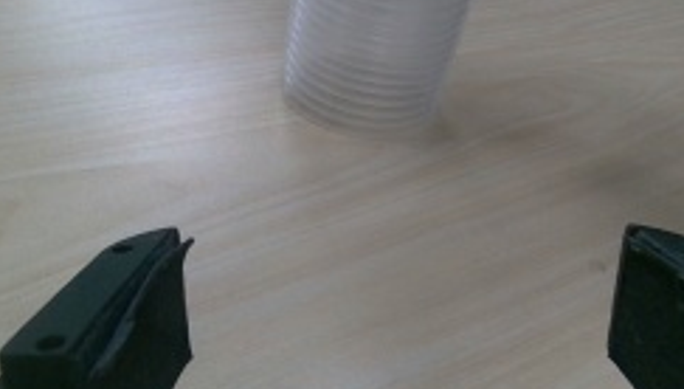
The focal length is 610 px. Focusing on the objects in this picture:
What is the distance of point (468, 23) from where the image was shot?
36.1 centimetres

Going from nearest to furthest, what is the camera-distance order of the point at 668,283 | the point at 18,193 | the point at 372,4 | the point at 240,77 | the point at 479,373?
the point at 668,283 → the point at 479,373 → the point at 18,193 → the point at 372,4 → the point at 240,77

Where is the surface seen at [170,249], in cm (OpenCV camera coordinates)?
(-2.6, 0.8, 9.2)

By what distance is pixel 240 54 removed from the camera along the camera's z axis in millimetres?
287

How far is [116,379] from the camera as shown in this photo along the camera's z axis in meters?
0.07

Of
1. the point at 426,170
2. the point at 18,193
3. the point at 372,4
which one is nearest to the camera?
the point at 18,193

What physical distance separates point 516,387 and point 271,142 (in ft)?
0.42

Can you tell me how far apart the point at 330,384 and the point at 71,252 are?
0.285 ft

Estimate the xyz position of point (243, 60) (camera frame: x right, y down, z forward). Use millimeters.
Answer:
(-45, -61, 284)

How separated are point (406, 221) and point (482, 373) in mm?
64

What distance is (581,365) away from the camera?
0.18 m

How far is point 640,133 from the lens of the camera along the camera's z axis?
29.9 cm

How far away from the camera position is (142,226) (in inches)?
7.66

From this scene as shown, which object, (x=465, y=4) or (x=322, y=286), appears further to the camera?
(x=465, y=4)

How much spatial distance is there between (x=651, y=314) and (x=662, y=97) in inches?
11.27

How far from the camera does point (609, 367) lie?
0.18 m

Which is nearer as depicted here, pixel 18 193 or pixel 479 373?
pixel 479 373

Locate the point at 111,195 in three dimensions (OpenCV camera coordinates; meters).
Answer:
(-0.077, 0.001, 0.203)

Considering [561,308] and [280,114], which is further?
[280,114]

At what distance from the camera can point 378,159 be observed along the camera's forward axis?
24.5cm

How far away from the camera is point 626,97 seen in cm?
32.6

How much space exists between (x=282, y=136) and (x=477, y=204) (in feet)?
0.26

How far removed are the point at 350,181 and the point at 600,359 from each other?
0.10 metres
